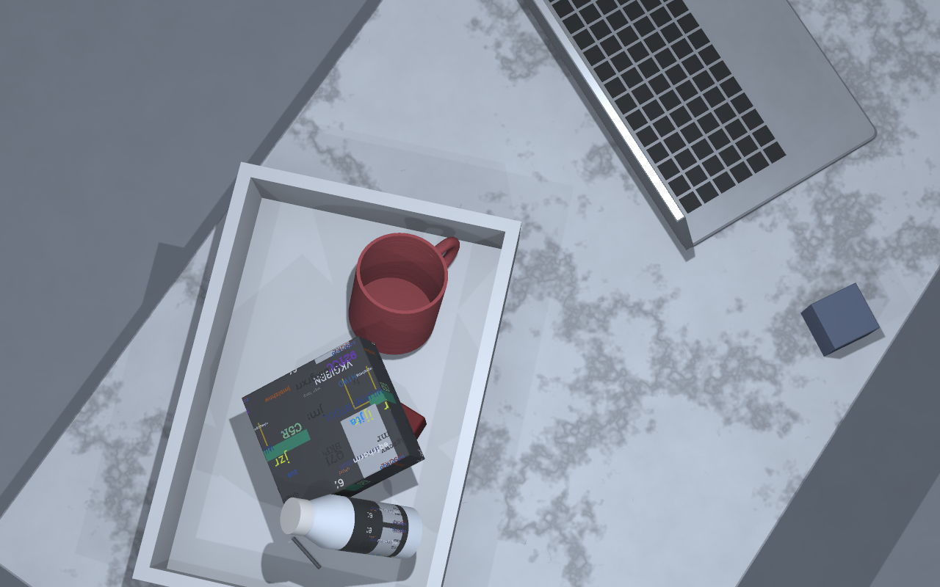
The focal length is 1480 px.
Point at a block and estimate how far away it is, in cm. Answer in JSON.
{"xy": [839, 319], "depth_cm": 134.0}
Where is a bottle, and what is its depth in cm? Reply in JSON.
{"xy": [354, 525], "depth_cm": 122.2}
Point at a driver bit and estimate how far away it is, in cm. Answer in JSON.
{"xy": [306, 552], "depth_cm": 134.0}
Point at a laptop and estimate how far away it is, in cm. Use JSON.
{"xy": [708, 100], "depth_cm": 141.6}
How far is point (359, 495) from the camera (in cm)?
135.3
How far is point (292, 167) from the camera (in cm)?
141.8
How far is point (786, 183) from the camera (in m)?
1.400
